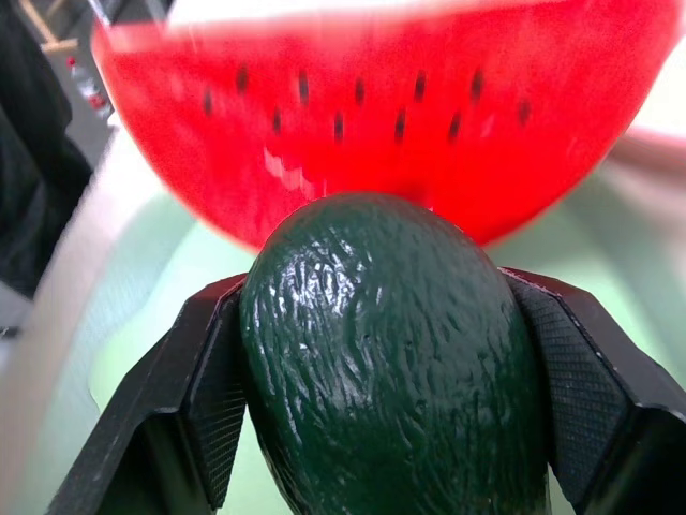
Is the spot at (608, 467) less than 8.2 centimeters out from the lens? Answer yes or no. yes
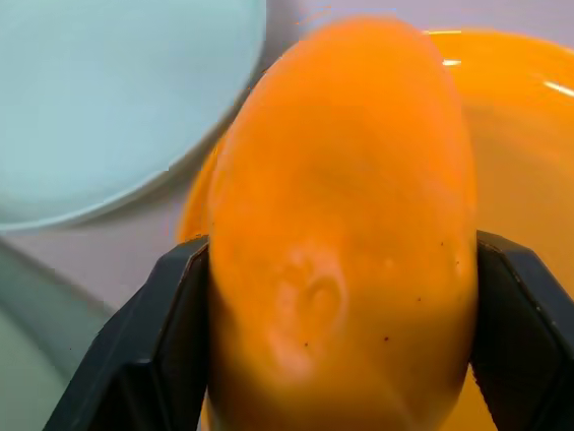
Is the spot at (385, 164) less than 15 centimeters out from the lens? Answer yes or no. yes
